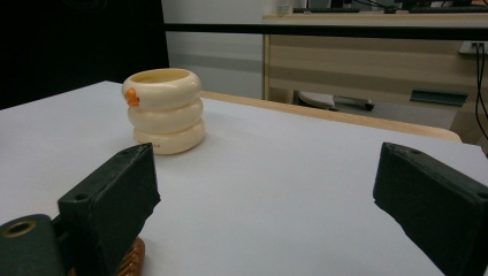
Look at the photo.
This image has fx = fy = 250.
> How wide does the cup at (164,109) measure?
1. 97 millimetres
2. 44 millimetres
3. 467 millimetres
4. 212 millimetres
1
